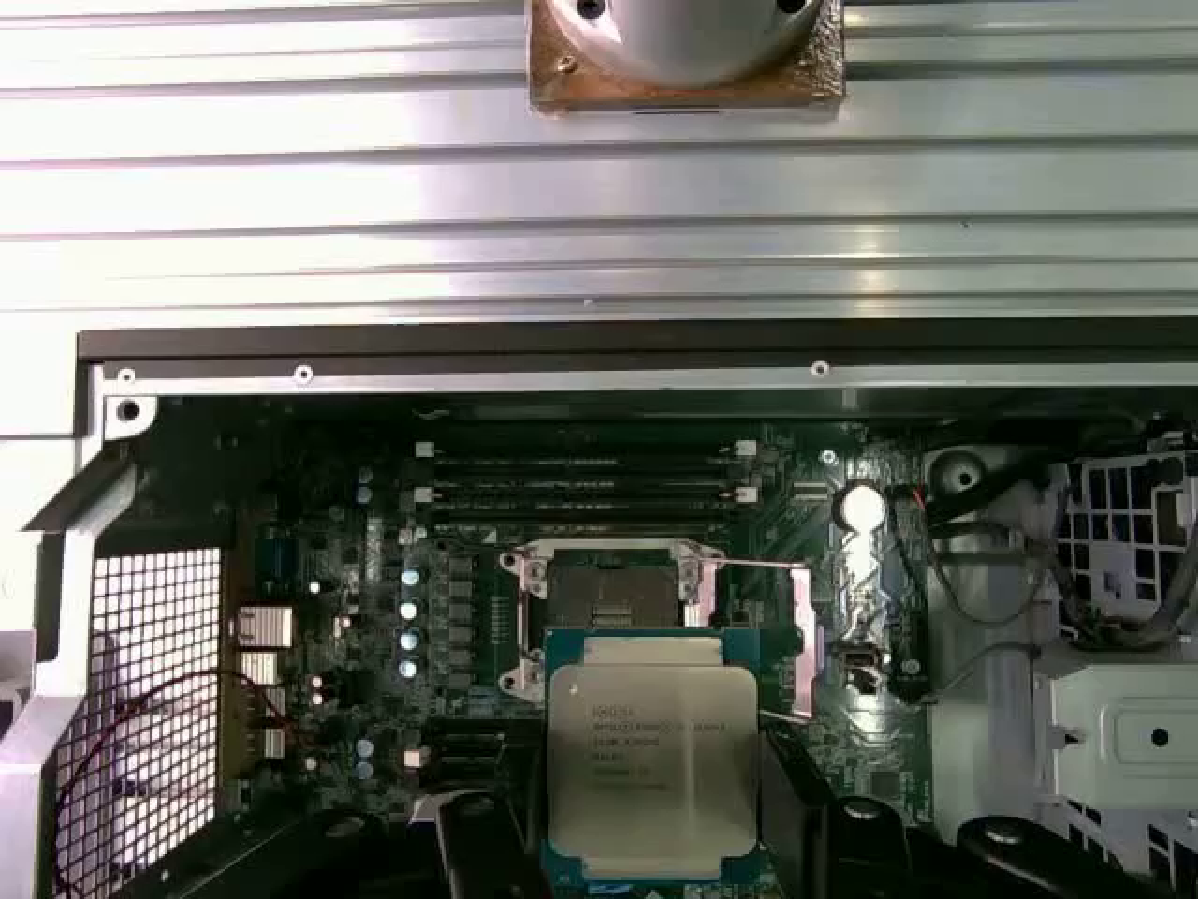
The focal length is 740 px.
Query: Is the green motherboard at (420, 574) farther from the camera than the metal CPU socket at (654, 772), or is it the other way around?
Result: The green motherboard
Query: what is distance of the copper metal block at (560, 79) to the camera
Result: 14.5 inches
